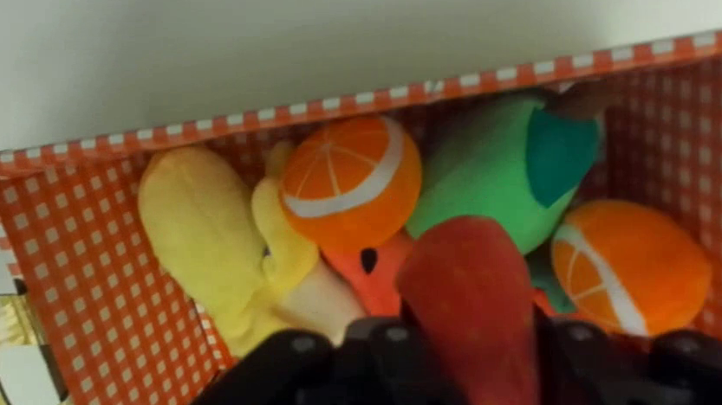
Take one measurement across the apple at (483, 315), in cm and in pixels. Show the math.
True size ≈ 4.9 cm
Opposite edges: (430, 231), (541, 404)
Size in pixels = √((541 − 430)² + (404 − 231)²) = 206 px
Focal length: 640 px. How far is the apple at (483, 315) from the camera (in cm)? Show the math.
Depth = focal length × true size / size in pixels = 640 × 4.9 / 206 = 15.2 cm
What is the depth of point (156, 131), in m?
0.208
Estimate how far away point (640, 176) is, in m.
0.263
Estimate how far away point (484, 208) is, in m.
0.237
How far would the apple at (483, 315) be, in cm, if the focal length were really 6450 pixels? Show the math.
Depth = focal length × true size / size in pixels = 6450 × 4.9 / 206 = 153.4 cm
